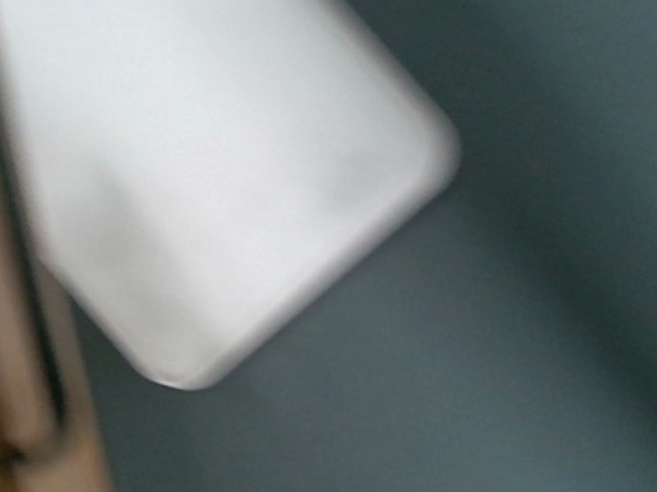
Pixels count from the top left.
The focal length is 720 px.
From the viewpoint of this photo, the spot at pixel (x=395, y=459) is 52.1 centimetres away.
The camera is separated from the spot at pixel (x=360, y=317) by 52.5 centimetres.
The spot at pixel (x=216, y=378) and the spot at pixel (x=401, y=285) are 15.2 centimetres apart.
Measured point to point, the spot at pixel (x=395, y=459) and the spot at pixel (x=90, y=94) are 35.1 centimetres apart.
